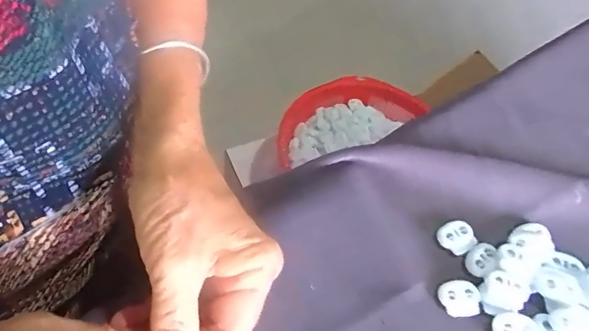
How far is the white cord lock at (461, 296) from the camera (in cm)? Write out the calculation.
Endpoints: (436, 297), (481, 297)
True span ≈ 2.5 cm
Span in pixels = 481 - 436 = 45 px
Focal length ≈ 450 px
Depth = focal length * true span / span in pixels = 450 * 2.5 / 45 = 25.0 cm
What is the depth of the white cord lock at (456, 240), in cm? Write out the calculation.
Endpoints: (444, 223), (468, 251)
True span ≈ 2.2 cm
Span in pixels = sqrt((468 - 444)^2 + (251 - 223)^2) = 37 px
Depth = focal length * true span / span in pixels = 450 * 2.2 / 37 = 26.8 cm
